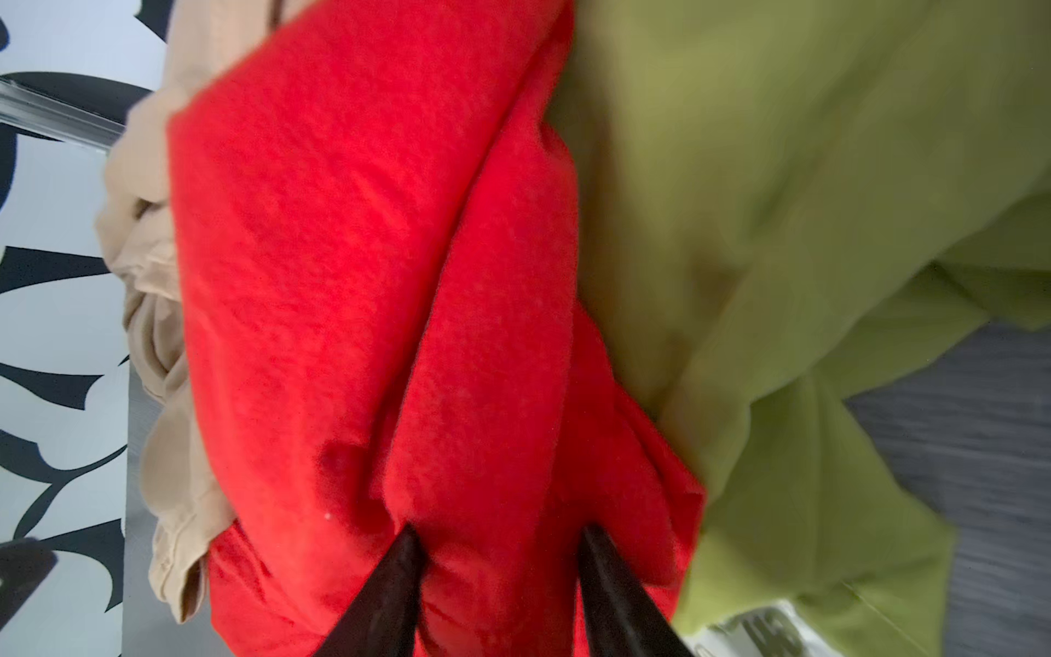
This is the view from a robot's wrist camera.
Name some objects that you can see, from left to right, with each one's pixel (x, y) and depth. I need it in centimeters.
beige cloth: [134, 229], 17.8 cm
olive green cloth: [790, 209], 6.6 cm

